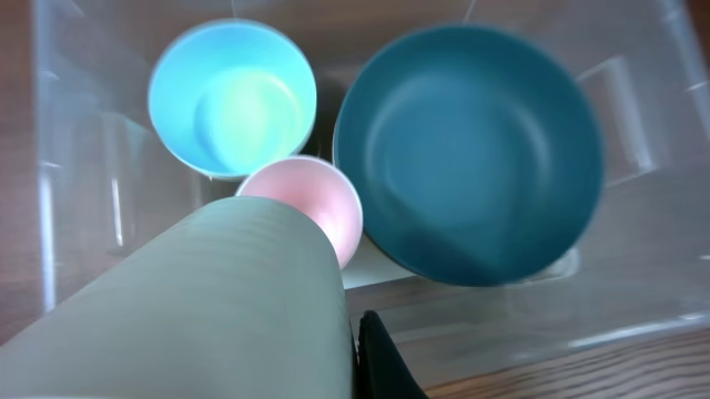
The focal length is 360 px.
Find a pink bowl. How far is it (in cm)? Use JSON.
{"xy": [300, 181], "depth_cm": 21.8}
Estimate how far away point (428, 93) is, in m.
0.31
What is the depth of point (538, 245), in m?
0.27
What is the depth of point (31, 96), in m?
0.32
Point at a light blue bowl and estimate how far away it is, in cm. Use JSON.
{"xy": [233, 81], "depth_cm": 30.2}
